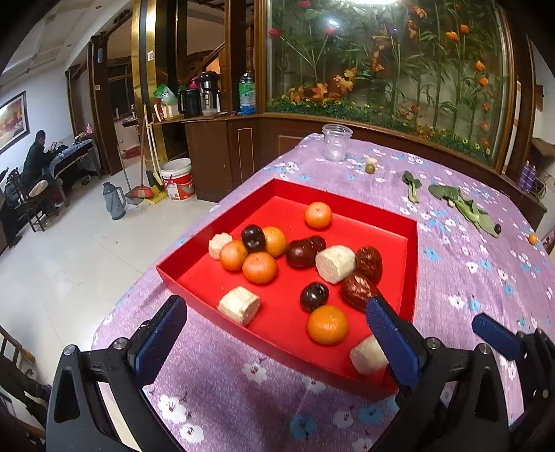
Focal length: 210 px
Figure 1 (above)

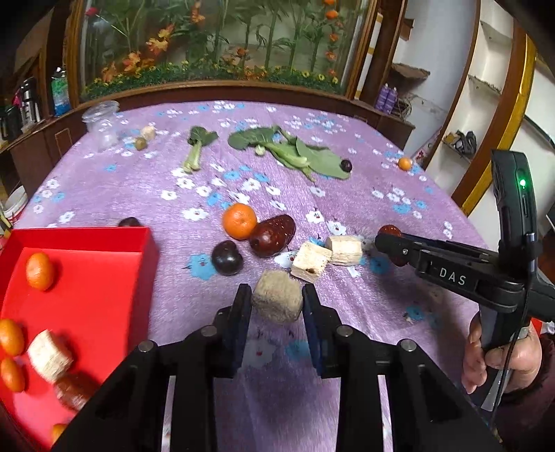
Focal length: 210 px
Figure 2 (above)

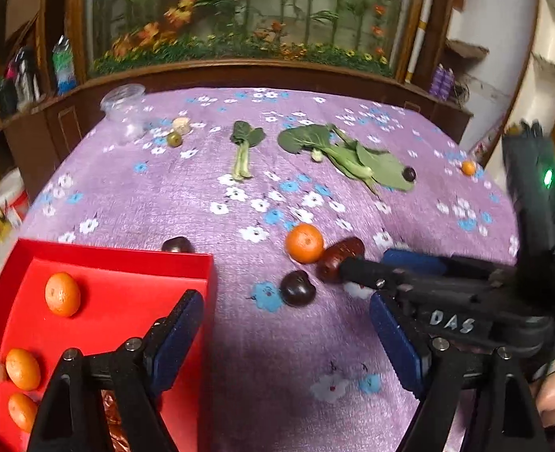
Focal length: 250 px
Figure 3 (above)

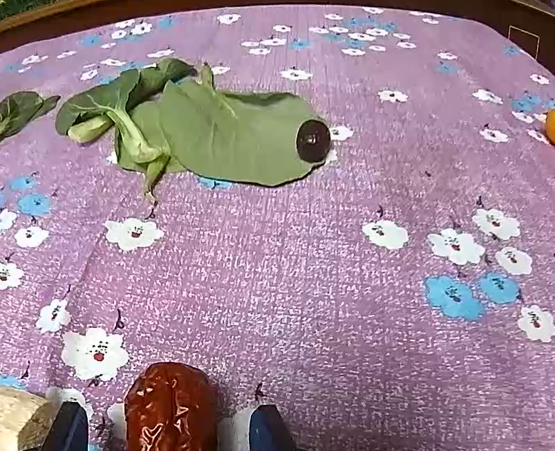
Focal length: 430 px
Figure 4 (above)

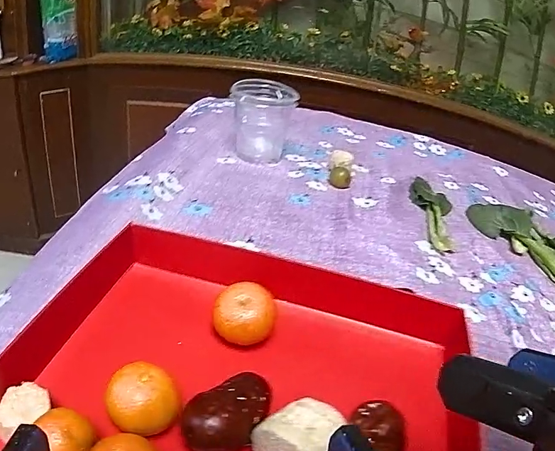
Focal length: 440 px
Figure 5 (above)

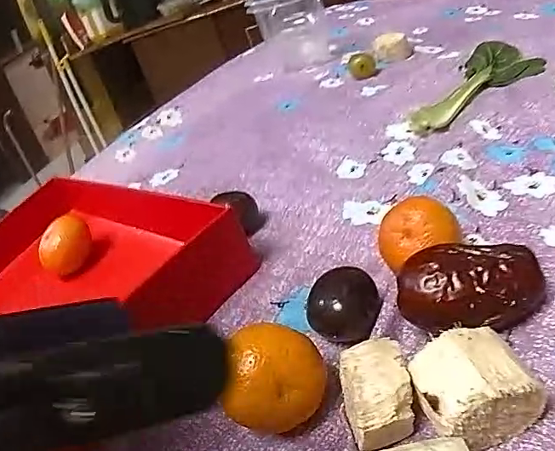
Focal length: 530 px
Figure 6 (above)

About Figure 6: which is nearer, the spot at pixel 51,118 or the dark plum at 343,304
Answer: dark plum at 343,304
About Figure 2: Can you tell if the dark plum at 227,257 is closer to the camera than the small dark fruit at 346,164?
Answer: yes
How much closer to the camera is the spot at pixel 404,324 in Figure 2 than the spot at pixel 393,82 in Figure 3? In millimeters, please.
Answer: 981
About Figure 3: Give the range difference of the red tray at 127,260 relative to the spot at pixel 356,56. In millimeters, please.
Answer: -925
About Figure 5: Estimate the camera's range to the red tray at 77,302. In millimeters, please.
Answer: 236
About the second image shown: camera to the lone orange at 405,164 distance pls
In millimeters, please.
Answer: 413
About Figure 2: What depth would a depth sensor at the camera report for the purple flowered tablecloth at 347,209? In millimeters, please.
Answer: 269
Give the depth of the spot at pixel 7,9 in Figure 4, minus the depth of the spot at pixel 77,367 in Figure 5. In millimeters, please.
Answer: 798
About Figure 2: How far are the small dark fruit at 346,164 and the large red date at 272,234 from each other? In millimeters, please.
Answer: 232
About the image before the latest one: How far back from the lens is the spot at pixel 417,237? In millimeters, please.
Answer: 411
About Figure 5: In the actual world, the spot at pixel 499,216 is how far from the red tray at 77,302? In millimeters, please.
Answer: 474
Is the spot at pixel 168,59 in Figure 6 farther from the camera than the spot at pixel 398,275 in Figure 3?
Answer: yes
